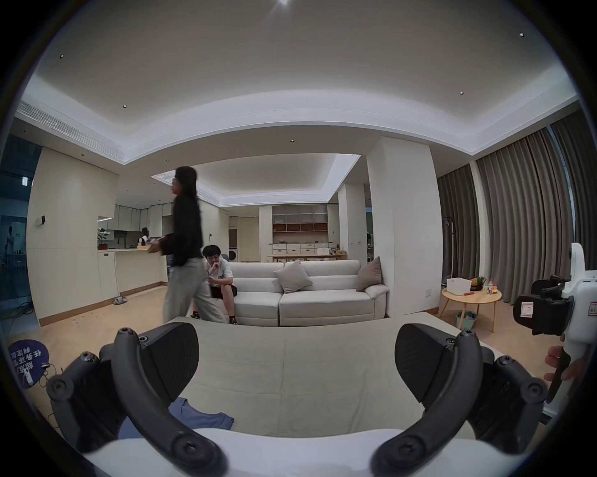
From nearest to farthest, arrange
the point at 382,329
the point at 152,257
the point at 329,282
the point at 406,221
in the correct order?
the point at 382,329 < the point at 406,221 < the point at 329,282 < the point at 152,257

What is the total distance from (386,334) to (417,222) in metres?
1.525

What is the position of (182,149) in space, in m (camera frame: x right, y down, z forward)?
(-1.616, -1.244, 1.899)

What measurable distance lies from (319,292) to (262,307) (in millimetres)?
803

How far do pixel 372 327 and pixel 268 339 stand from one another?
0.684m

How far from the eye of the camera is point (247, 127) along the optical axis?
1.721 meters

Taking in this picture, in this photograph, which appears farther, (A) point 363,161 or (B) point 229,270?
(A) point 363,161

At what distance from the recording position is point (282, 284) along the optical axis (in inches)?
95.26

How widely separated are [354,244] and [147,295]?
4723mm

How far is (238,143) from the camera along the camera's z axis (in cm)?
201.0

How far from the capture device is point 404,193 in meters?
1.840

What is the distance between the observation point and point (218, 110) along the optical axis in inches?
64.56

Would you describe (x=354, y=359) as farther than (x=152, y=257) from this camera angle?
No

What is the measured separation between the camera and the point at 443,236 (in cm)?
298.2

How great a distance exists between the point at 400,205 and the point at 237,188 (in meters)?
4.412

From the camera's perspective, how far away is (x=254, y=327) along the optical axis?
1.110 m

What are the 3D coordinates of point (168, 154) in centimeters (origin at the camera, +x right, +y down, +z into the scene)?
(-188.7, -123.3, 190.2)

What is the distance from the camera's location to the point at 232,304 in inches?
76.53

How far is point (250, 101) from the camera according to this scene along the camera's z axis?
1598 mm

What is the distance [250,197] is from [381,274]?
474.5 centimetres

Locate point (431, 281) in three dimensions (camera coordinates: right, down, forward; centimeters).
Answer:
(171.0, 54.5, 181.8)

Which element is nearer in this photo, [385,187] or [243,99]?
[243,99]

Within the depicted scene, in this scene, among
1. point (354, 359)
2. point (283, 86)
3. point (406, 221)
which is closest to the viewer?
point (354, 359)
